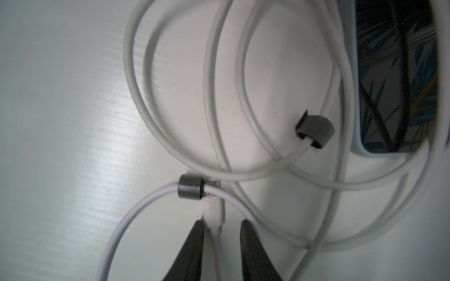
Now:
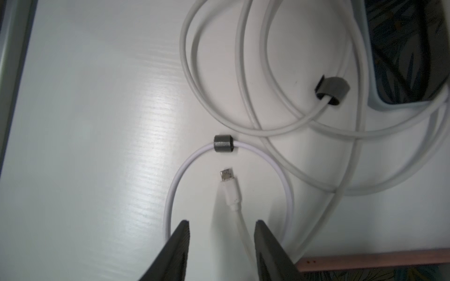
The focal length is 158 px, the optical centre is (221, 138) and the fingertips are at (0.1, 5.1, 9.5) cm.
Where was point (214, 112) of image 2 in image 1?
[170, 147]
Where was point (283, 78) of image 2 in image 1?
[260, 106]
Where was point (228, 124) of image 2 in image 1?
[188, 163]
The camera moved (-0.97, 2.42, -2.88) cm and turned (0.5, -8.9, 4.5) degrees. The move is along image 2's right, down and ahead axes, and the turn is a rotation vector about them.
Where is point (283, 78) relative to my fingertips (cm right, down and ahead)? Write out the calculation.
Same point in image 1: (260, 106)
Lens distortion: small, but non-square pixels can throw off triangulation
Depth by eye: about 12.7 cm
Right of the camera: about 5.0 cm
Down from the camera: about -4.5 cm
Offset = (right, down, depth) - fingertips = (5.0, -4.5, 12.7) - (0.1, 5.1, 9.5) = (4.9, -9.6, 3.2) cm
Between the fingers? no
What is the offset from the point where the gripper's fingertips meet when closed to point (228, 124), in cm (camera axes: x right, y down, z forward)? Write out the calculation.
Same point in image 1: (188, 163)
Lens distortion: small
With the camera's turn undone = (188, 163) rotated by (-0.5, 8.9, -4.5) degrees = (215, 165)
Parallax in y = 165 - 124 = 41 px
Pixels from centre = 165 - 138 = 27 px
Depth = (focal length * move down - pixels from centre * move ahead) / parallax = (158 * 2.42 - 27 * (-2.88)) / 41 = (382.36 - (-77.76)) / 41 = 460.12 / 41 = 11.2 cm
Right of the camera = (x - centre x) * depth / focal length = (228 - 221) * 11.2 / 158 = 0.5 cm
Down from the camera = (y - centre y) * depth / focal length = (124 - 138) * 11.2 / 158 = -1.0 cm
Offset = (right, down, depth) - fingertips = (0.5, -1.0, 11.2) - (0.1, 5.1, 9.5) = (0.4, -6.1, 1.7) cm
Between the fingers? no
